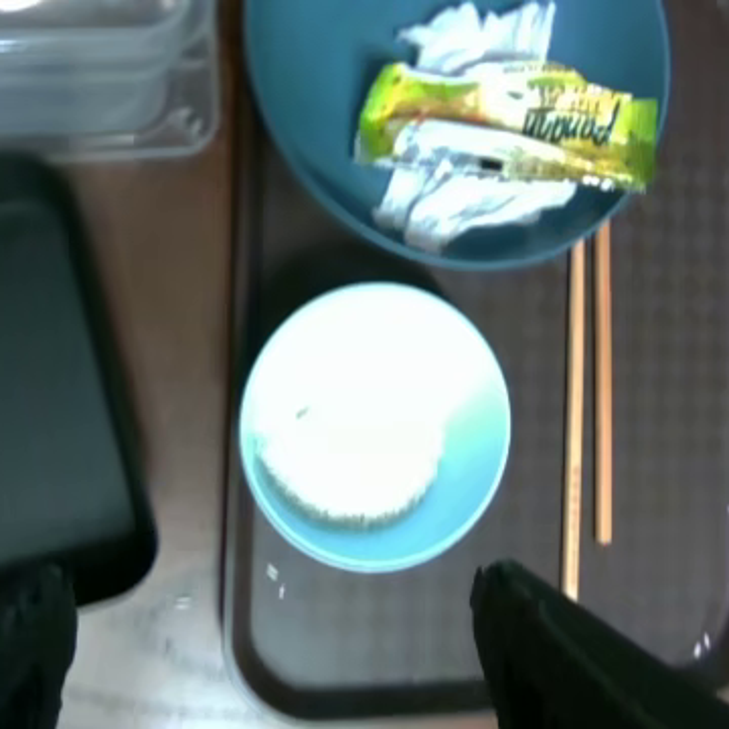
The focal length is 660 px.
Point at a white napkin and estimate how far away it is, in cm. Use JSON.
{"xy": [440, 203], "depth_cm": 31.0}
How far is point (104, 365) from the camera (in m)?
0.30
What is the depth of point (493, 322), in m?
0.34
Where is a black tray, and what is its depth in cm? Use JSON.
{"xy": [351, 644], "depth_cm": 32.0}
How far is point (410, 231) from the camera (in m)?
0.31
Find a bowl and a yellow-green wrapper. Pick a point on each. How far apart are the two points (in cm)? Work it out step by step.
Bowl: at (377, 343), depth ≈ 30.6 cm
Yellow-green wrapper: at (521, 98), depth ≈ 29.4 cm
Difference in the image plane ≈ 12.6 cm
Depth difference = 30.6 − 29.4 = 1.2 cm
Straight-line distance = √(difference in the image plane² + depth difference²) = √(12.6² + 1.2²) = 12.7 cm
